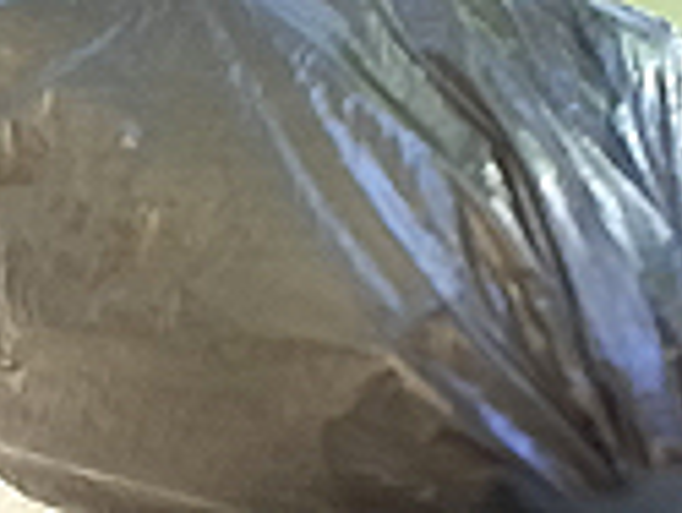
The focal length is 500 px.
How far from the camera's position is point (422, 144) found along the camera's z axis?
0.13 meters

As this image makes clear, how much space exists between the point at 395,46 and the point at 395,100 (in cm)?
1.6

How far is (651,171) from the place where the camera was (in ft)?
0.43

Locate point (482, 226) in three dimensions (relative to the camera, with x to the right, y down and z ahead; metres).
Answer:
(0.035, -0.007, 0.122)

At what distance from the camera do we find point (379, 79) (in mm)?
131

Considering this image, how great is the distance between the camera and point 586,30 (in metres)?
0.14

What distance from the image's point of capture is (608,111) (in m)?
0.13

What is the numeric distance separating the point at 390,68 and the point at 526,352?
0.08 m

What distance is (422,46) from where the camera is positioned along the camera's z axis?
13.3 centimetres

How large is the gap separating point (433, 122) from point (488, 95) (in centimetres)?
1.7

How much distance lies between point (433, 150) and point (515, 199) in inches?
0.94

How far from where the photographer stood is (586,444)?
0.387ft

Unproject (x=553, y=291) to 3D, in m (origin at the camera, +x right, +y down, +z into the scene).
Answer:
(0.052, 0.009, 0.119)

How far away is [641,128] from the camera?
13.3 cm

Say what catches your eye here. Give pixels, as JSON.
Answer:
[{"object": "trash bag", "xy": [193, 286]}]
